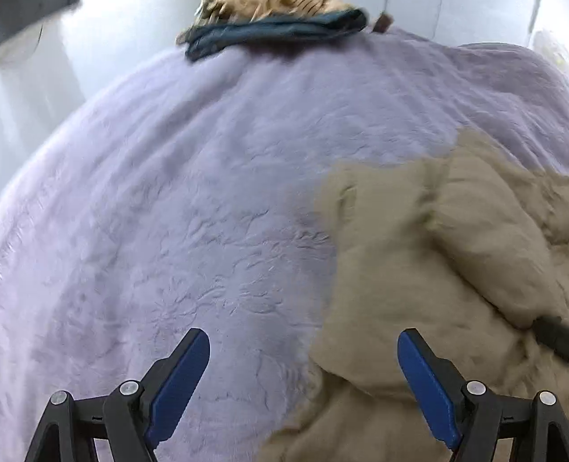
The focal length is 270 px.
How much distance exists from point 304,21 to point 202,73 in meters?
0.29

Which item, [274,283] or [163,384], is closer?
[163,384]

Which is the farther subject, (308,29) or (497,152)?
(308,29)

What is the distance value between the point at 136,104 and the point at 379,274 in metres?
0.48

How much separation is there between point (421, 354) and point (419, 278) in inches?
3.34

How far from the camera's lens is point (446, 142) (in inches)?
13.92

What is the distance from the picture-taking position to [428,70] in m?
0.54

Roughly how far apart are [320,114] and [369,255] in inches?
10.42

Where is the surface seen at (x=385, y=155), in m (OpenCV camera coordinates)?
(0.123, -0.095, 0.315)

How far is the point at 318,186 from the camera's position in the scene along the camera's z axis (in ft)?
0.90

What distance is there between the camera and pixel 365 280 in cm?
17.1

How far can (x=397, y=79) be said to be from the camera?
488 millimetres

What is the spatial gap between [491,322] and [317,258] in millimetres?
150

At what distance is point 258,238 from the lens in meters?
0.23

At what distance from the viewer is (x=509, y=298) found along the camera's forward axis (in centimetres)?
14.7

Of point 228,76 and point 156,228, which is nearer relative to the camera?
point 156,228

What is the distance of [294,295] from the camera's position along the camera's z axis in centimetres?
20.3

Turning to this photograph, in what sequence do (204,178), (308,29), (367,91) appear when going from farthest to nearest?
(308,29)
(367,91)
(204,178)

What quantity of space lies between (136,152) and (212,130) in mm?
105

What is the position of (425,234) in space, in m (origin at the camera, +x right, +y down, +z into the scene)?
(0.103, 0.001, 0.184)

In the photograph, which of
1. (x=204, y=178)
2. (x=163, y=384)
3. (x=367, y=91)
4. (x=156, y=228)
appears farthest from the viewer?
(x=367, y=91)

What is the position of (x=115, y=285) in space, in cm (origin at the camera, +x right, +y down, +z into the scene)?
(-15.1, 4.4, 20.7)

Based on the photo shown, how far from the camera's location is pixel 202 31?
0.53 metres
